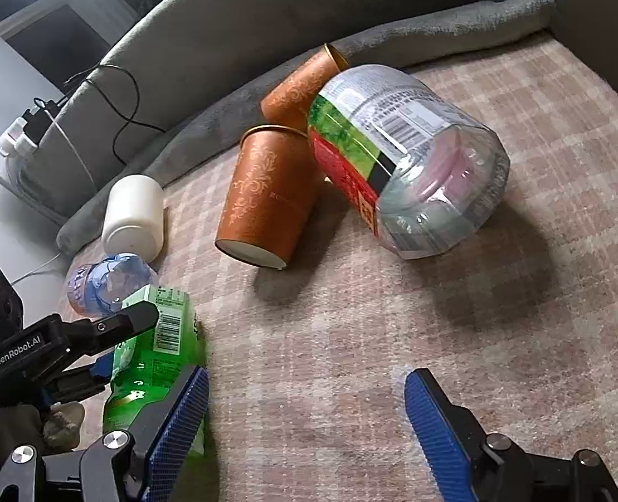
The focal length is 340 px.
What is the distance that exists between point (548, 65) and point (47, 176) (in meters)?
0.732

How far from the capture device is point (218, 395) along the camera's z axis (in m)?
0.210

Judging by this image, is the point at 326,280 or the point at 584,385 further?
the point at 326,280

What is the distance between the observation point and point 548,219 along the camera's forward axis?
158 millimetres

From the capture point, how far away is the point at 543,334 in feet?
0.428

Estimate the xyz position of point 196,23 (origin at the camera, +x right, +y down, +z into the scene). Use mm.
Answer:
(-123, -261, 311)

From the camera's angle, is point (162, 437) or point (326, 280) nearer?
point (162, 437)

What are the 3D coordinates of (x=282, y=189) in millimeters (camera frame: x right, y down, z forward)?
(-17, -40, 218)

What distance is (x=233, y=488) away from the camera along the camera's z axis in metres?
0.166

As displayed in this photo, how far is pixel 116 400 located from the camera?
0.168 meters

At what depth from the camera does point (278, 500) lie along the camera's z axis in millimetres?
149

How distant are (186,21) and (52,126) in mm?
287

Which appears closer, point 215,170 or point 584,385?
point 584,385

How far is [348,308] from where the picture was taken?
0.197 meters

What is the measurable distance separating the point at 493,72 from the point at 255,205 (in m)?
0.238

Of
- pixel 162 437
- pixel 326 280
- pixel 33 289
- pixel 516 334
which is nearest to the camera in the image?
pixel 162 437

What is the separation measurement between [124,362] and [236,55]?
341 millimetres

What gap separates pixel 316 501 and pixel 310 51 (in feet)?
1.265

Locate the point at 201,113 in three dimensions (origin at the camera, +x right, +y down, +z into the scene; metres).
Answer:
(-0.132, -0.173, 0.391)

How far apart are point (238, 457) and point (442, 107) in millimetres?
219

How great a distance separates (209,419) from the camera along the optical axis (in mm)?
203

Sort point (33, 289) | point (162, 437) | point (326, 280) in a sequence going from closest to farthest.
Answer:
point (162, 437) < point (326, 280) < point (33, 289)

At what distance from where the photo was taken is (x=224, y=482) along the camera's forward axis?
0.171 meters
